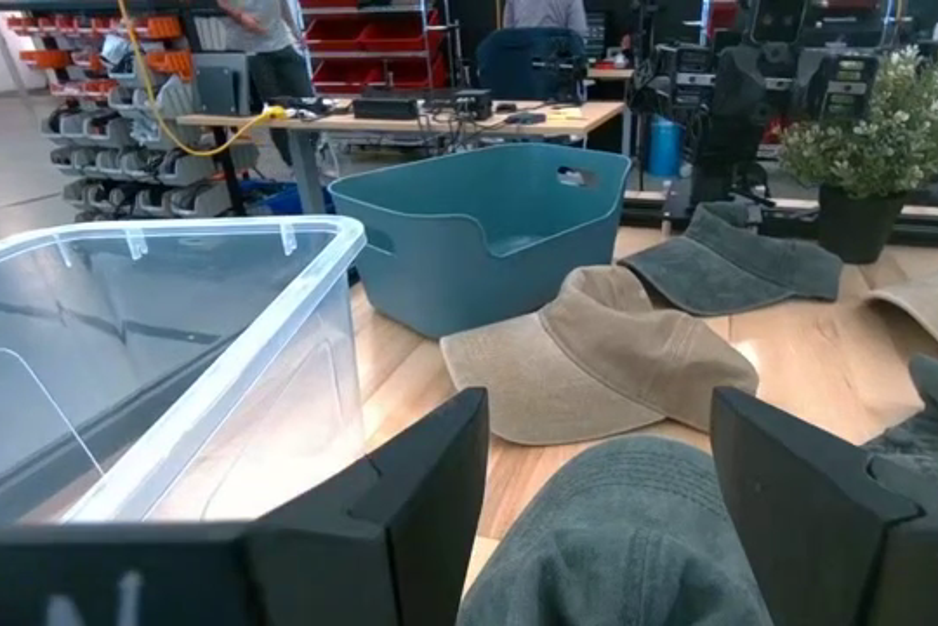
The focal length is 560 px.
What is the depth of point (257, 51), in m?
2.294
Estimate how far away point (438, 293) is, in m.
0.456
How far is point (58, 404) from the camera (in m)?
0.312
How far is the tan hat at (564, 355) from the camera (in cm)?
37.1
